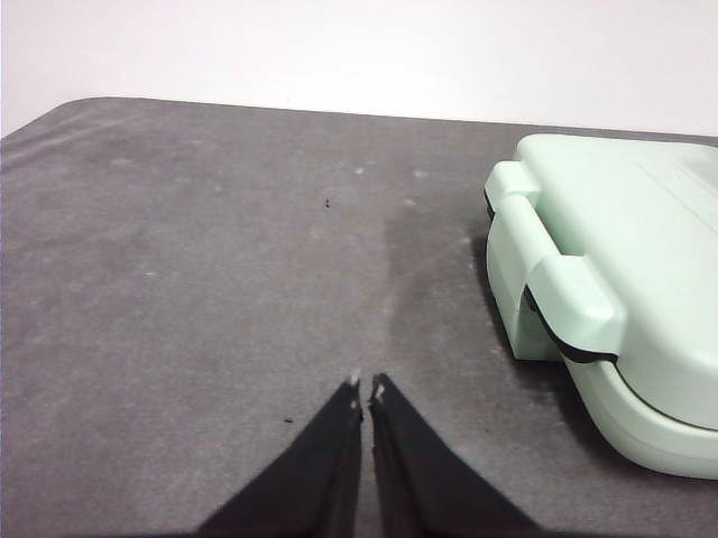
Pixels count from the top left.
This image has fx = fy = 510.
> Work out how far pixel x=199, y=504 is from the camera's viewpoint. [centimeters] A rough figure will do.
22
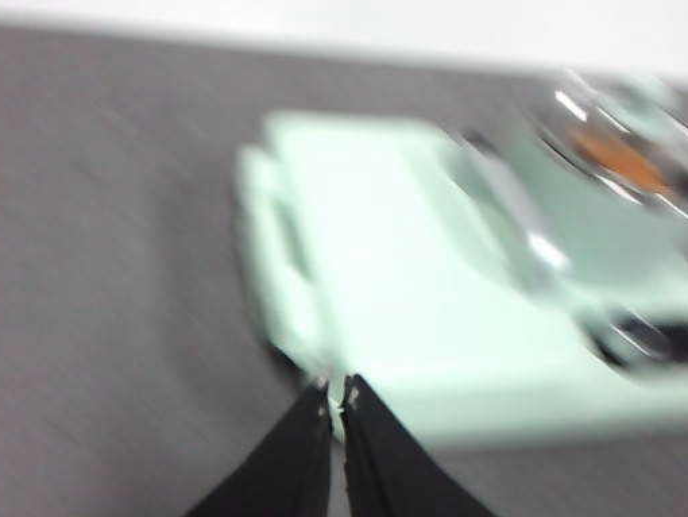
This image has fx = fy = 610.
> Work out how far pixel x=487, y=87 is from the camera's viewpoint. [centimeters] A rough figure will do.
82
